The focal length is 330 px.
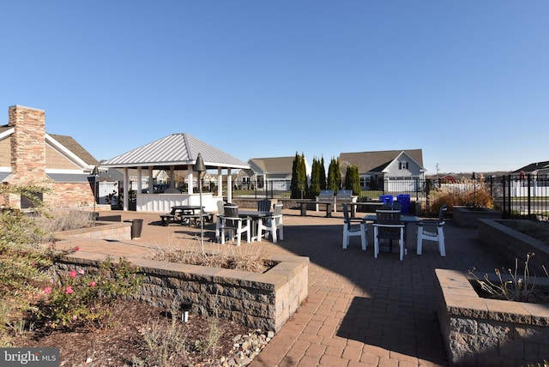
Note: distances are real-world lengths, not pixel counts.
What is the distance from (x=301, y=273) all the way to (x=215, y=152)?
15.1 meters

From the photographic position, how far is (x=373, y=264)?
6.28 m

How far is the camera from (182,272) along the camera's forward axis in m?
3.74

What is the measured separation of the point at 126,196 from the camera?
17938mm

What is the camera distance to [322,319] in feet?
12.4

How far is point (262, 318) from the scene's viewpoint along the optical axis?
133 inches

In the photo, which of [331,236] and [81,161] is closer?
[331,236]

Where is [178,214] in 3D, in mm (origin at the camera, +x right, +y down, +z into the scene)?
(-3627, 1187, 12328)

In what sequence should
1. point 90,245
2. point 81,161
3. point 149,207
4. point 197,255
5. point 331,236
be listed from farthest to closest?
1. point 81,161
2. point 149,207
3. point 331,236
4. point 90,245
5. point 197,255

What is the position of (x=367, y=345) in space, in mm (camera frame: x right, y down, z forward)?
(901, 1573, 3146)

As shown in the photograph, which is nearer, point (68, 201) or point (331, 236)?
point (331, 236)

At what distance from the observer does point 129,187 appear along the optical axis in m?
24.0

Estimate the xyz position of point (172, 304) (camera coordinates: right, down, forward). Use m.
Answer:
(-1.17, 1.40, 3.75)

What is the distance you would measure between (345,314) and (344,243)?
13.0 feet

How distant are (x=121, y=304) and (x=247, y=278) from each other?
1.77 metres

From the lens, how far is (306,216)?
15656mm

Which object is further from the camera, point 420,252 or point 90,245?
point 420,252

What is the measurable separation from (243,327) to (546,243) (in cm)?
543

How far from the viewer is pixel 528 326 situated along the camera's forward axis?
260 cm

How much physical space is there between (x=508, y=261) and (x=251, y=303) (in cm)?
572

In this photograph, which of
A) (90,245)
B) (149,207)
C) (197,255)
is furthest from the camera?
(149,207)

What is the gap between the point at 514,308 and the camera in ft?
8.88

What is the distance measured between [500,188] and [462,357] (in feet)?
49.3
